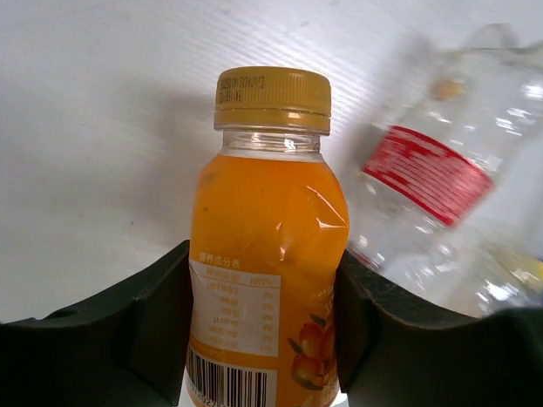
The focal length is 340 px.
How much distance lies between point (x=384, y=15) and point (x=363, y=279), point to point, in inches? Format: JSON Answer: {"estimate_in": 6.1}
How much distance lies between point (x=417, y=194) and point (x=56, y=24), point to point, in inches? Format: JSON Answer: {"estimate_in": 6.9}
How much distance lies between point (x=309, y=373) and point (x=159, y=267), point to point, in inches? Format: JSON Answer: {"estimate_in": 2.3}
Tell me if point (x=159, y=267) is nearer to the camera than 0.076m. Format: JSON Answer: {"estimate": false}
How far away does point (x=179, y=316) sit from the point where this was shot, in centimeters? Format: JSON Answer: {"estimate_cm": 11.2}
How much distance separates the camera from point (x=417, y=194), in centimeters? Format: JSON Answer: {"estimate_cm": 16.5}
